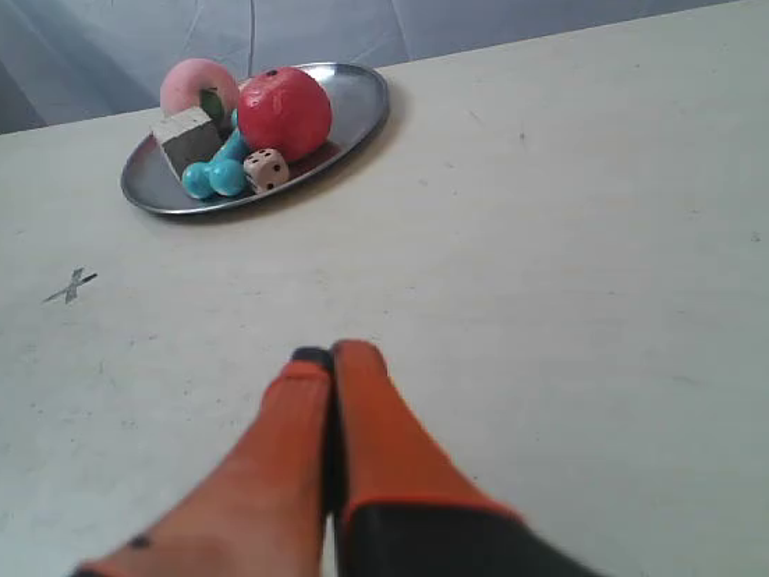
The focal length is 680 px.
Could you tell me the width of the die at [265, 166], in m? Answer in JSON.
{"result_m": 0.032}
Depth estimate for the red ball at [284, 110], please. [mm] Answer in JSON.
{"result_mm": 555}
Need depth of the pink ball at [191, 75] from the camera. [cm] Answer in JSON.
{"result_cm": 65.6}
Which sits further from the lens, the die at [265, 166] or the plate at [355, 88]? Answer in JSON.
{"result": "plate"}
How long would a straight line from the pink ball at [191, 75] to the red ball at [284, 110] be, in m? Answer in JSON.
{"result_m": 0.148}
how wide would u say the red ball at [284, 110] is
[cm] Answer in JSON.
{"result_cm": 7.9}
